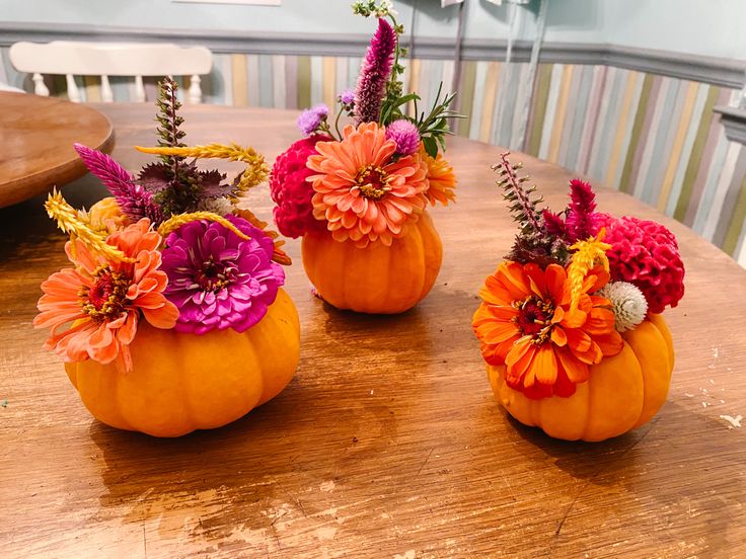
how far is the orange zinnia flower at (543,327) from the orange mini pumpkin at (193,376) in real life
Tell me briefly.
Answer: Roughly 161 mm in a straight line.
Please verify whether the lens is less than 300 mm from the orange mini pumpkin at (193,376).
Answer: No.
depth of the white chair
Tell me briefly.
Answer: That's 1525 mm.
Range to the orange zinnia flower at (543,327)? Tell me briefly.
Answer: That's 391 mm.
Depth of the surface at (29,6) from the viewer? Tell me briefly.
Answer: That's 1565 mm.
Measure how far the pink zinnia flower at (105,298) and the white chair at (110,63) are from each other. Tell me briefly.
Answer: It comes to 1279 mm.
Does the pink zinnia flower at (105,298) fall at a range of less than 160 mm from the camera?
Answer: No.
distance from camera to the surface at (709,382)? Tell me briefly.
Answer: Somewhere near 464 mm.
